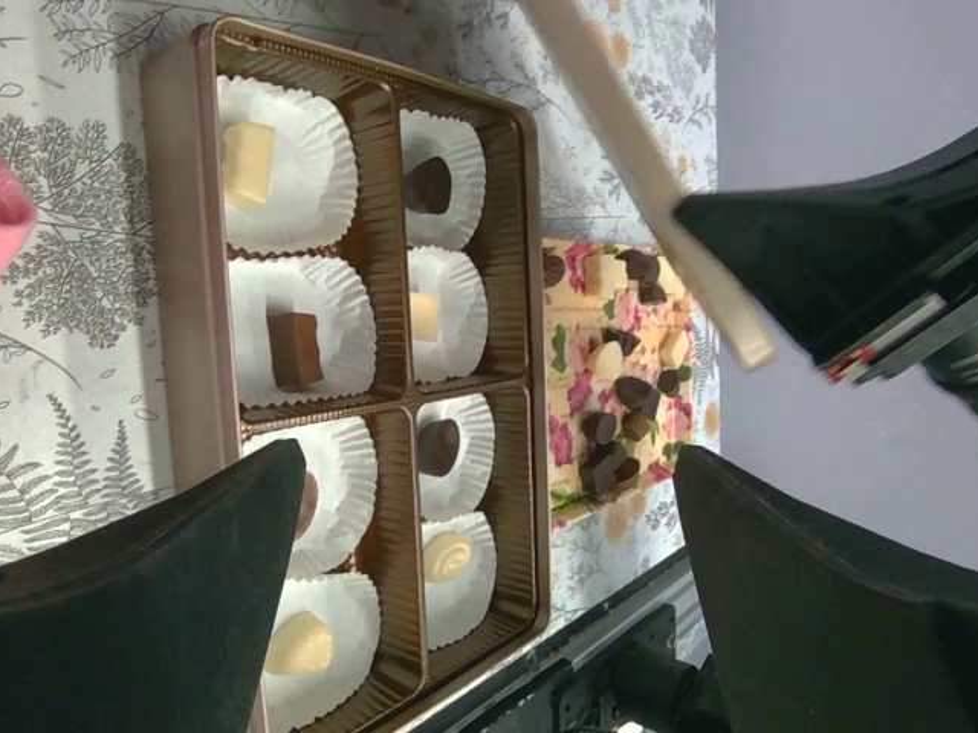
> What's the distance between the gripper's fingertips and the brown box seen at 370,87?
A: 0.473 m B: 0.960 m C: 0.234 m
C: 0.234 m
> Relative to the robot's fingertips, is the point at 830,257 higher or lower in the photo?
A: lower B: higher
B: higher
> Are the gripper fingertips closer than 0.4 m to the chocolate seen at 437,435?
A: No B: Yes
B: Yes
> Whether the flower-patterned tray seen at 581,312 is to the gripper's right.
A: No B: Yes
B: Yes
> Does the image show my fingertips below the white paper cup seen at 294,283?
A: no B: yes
B: yes
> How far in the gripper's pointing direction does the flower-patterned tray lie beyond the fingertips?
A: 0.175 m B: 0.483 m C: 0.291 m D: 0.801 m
C: 0.291 m
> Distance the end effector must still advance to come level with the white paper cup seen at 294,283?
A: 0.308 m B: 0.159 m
B: 0.159 m
